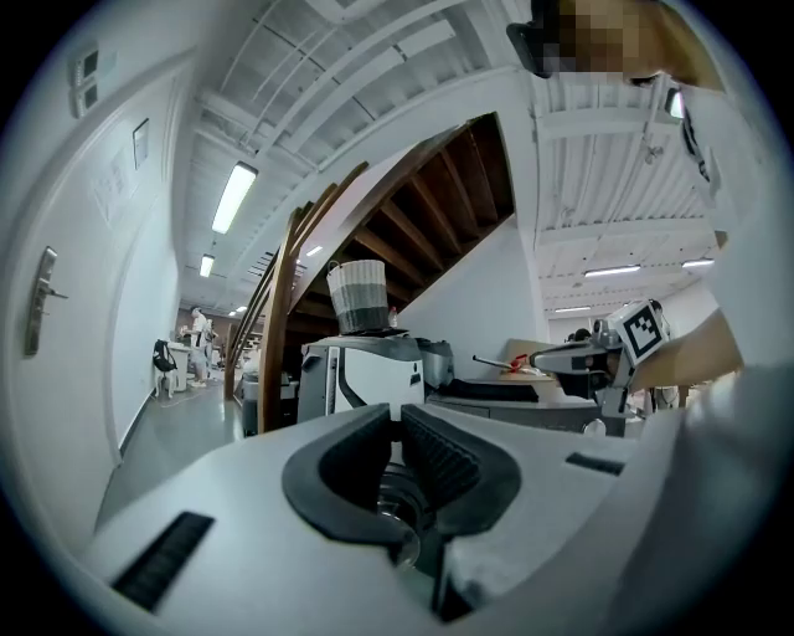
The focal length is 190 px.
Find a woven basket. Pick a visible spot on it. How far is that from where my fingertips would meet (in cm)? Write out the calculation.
Where the fingertips would meet: pixel (407, 401), depth ≈ 11.0 cm
Woven basket: pixel (356, 283), depth ≈ 106.7 cm
Ahead = object depth - fingertip depth = 106.7 - 11.0 = 95.7 cm
Right of the fingertips ≈ -22.7 cm
Down from the fingertips ≈ -23.6 cm
Distance = sqrt(ahead^2 + right^2 + down^2) = sqrt(95.7^2 + (-22.7)^2 + (-23.6)^2) = 101.1 cm
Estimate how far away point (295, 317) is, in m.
1.64
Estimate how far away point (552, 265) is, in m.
2.98
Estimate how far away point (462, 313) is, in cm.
199.3
